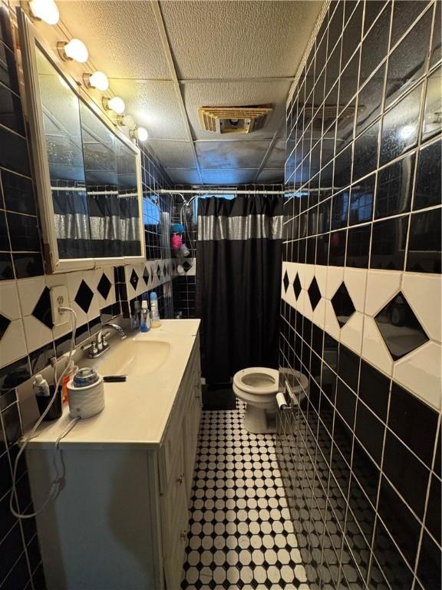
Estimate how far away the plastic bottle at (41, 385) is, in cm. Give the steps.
Edges: (38, 373), (44, 396)
Real size ≈ 6.8 cm
Size in the image = sqrt((44 - 38)^2 + (396 - 373)^2) = 24 px
Focal length ≈ 240 px
Depth = focal length * real size / size in the image = 240 * 6.8 / 24 = 68.0 cm
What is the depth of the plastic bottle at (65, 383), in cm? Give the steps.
Edges: (73, 361), (62, 399)
Real size ≈ 13.1 cm
Size in the image = sqrt((73 - 62)^2 + (399 - 361)^2) = 40 px
Depth = focal length * real size / size in the image = 240 * 13.1 / 40 = 78.6 cm
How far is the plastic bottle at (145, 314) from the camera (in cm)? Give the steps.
Edges: (145, 299), (145, 332)
Real size ≈ 20.4 cm
Size in the image = 332 - 299 = 33 px
Depth = focal length * real size / size in the image = 240 * 20.4 / 33 = 148.4 cm
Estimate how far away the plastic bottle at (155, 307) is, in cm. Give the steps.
Edges: (153, 291), (156, 327)
Real size ≈ 24.6 cm
Size in the image = sqrt((156 - 153)^2 + (327 - 291)^2) = 36 px
Depth = focal length * real size / size in the image = 240 * 24.6 / 36 = 164.0 cm
